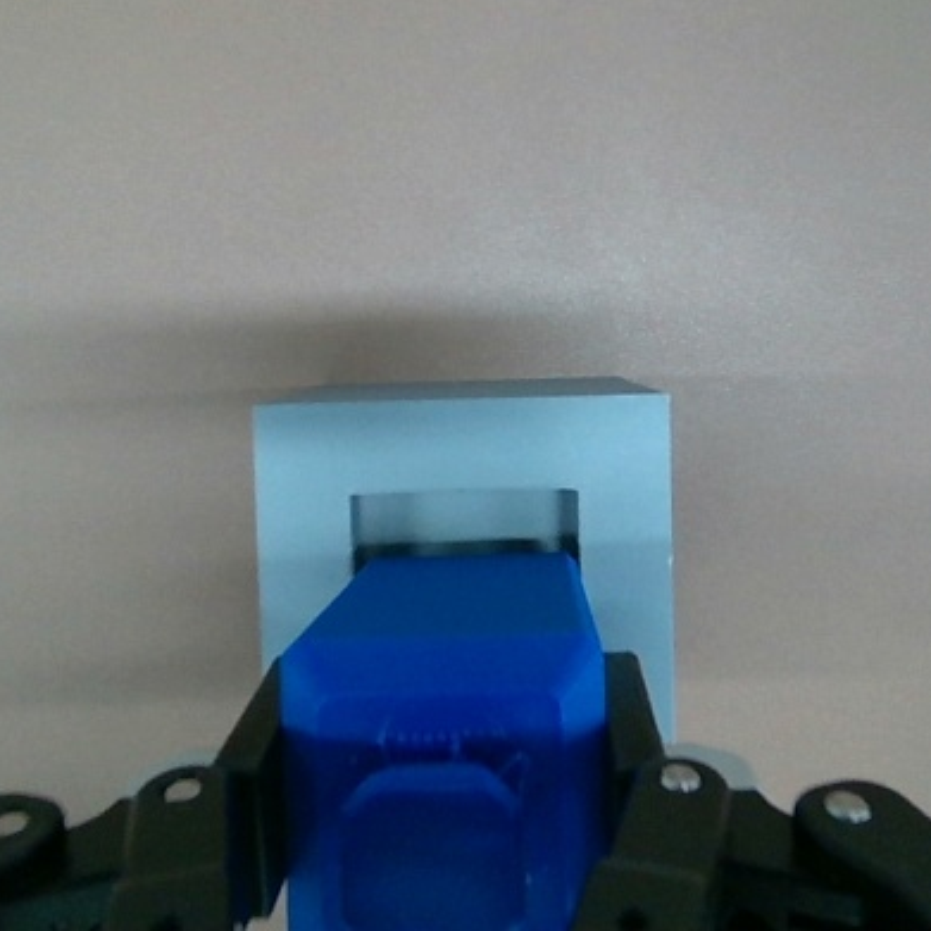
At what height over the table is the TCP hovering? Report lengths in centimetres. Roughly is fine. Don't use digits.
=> twelve centimetres
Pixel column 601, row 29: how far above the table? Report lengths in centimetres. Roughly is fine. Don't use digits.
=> zero centimetres
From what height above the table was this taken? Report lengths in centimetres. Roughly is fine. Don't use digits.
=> twenty-eight centimetres
